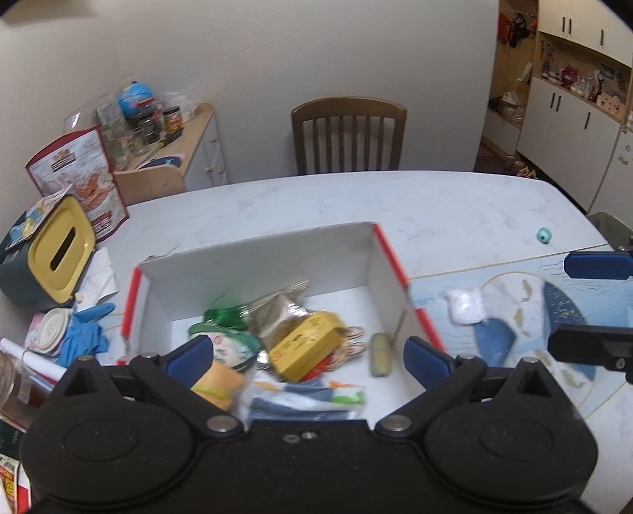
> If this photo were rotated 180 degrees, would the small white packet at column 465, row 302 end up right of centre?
no
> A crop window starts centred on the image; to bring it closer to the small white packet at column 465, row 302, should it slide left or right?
right
